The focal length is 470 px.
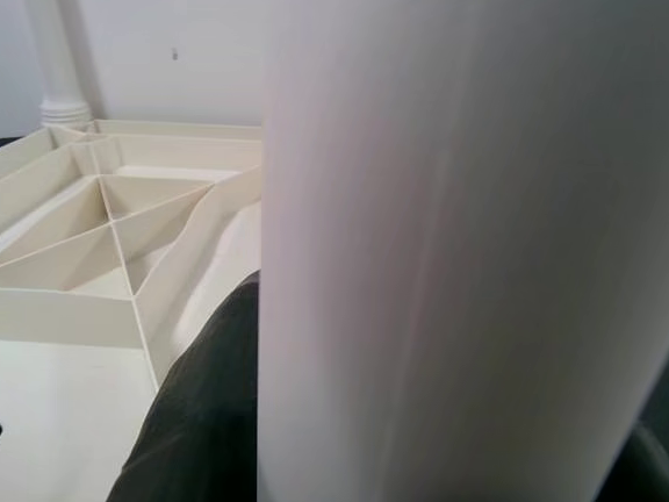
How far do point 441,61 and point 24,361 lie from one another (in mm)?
268

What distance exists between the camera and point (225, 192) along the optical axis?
381 mm

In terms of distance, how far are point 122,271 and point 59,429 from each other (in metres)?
0.12

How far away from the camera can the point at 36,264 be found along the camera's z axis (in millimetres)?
277

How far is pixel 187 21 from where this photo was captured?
473 millimetres

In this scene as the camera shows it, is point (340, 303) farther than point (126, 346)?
No

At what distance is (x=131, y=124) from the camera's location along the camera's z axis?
1.726 feet

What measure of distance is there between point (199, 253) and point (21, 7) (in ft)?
1.22

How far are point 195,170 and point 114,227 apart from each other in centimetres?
17.5

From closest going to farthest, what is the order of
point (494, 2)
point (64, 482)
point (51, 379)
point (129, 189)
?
point (494, 2), point (64, 482), point (51, 379), point (129, 189)

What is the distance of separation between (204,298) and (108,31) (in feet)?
1.19

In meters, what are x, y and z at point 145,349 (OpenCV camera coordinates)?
(-0.097, 0.051, 0.240)

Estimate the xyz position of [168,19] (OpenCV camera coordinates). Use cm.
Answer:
(-17.1, -23.9, 47.4)

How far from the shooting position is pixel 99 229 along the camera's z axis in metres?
0.30

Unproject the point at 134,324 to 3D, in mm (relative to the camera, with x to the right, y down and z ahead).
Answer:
(-106, 39, 247)

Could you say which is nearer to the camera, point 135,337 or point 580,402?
point 580,402

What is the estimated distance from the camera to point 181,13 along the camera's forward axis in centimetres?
47.0

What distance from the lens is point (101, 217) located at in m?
0.37

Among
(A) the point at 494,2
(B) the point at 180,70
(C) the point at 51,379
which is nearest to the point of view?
(A) the point at 494,2

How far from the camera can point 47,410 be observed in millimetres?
213

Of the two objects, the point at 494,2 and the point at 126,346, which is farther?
the point at 126,346

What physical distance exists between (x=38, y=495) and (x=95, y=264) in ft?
0.52

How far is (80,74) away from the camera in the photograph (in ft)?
1.63
